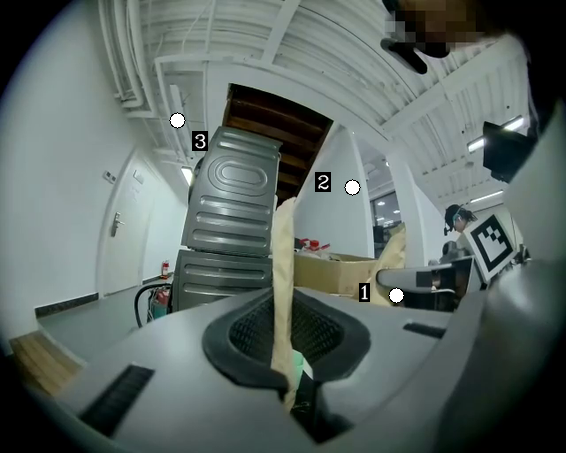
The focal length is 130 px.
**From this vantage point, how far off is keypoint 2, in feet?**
4.0

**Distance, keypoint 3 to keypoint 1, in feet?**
7.3

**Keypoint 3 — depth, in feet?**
3.7

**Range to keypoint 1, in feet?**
0.5

